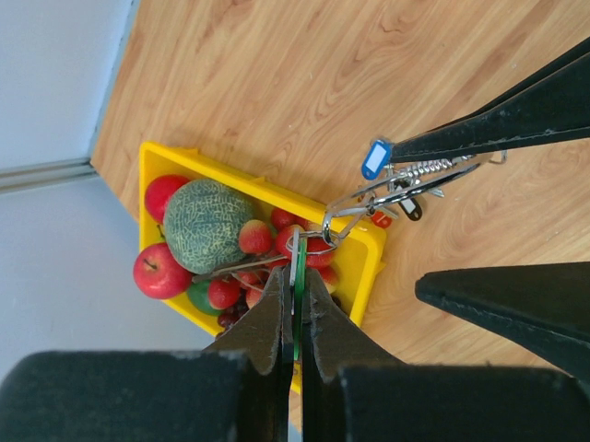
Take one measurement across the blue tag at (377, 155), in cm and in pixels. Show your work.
Real span: about 4.6 cm
Opposite edges: (366, 179), (385, 141)
Span in the image = sqrt((385 - 366)^2 + (179 - 141)^2) = 42 px
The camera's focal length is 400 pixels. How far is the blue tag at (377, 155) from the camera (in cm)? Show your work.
Depth = focal length * real span / span in the image = 400 * 4.6 / 42 = 43.8 cm
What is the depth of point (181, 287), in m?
0.533
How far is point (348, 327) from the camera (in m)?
0.088
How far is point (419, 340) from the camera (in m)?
0.461
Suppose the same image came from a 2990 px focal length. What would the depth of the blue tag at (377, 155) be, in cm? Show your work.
Depth = focal length * real span / span in the image = 2990 * 4.6 / 42 = 327.5 cm
